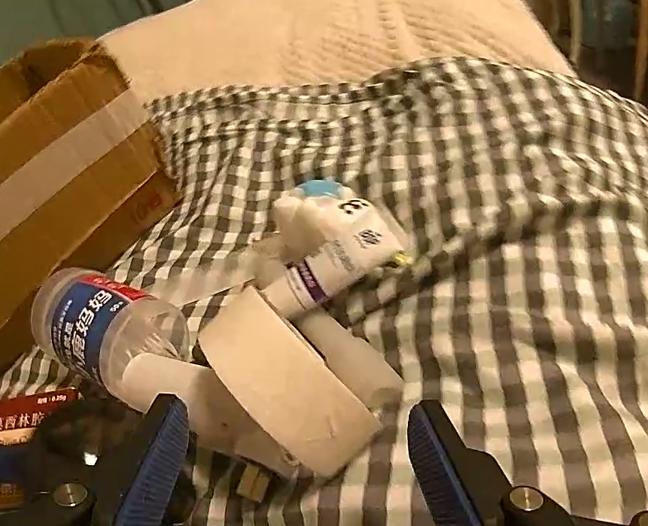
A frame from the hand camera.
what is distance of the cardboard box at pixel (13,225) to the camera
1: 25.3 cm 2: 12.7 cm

1

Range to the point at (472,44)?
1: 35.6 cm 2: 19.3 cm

1

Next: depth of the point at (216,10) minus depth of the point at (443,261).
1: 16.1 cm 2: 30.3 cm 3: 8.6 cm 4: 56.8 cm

2

